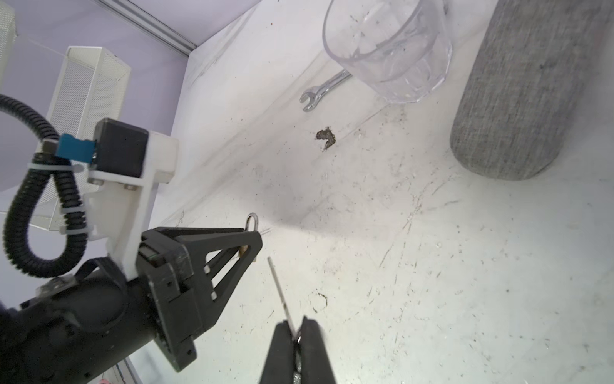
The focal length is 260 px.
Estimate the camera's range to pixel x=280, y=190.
Approx. 33.9 cm
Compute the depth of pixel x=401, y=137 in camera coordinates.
Approx. 24.5 cm
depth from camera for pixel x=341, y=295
Approx. 25.3 cm
